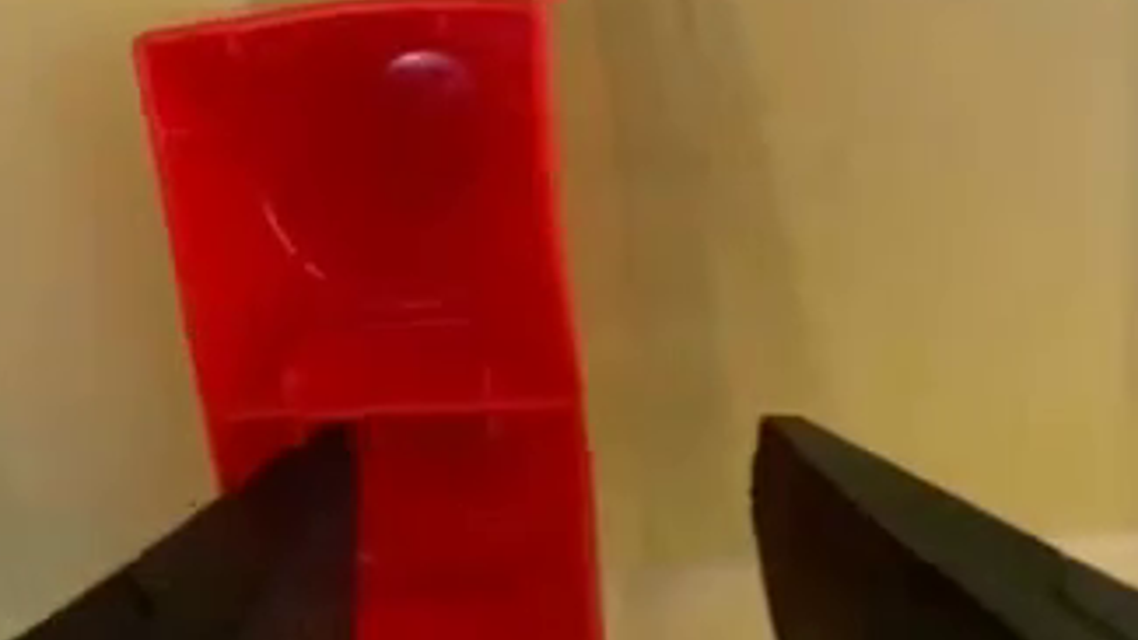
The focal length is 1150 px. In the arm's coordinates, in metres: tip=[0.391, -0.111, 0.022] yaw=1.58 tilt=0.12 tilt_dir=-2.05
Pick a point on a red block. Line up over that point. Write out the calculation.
Red block: at (376, 333)
Where the gripper would land: (583, 485)
Offset right in the picture ≈ -0.017 m
Offset up in the picture ≈ 0.018 m
Picture right, in the arm's axes = (cos(yaw), sin(yaw)) = (cos(1.58), sin(1.58)) = (-0.009, 1.000)
Picture up, in the arm's axes = (-sin(yaw), cos(yaw)) = (-1.000, -0.009)
Move = offset right × picture right + offset up × picture up = -0.017 × (-0.009, 1.000) + 0.018 × (-1.000, -0.009) = (-0.018, -0.017) m
Target = tip + move = (0.391, -0.111) + (-0.018, -0.017) = (0.373, -0.128) m
Length of the move = √((-0.018)² + (-0.017)²) = 0.025 m
Already lined up (within 0.02 m)? 0.025 ≥ 0.02, so no
